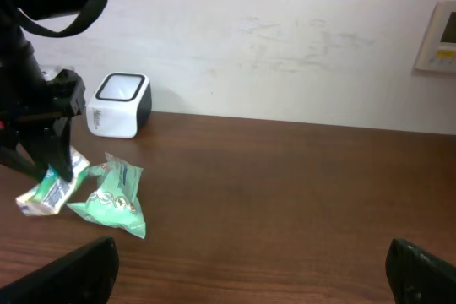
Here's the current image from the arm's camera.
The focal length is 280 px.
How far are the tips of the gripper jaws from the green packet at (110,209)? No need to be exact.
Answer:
Around 26 centimeters to the green packet at (110,209).
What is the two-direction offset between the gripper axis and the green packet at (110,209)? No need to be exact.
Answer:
It's 15 centimeters left and 11 centimeters down in the gripper's frame.
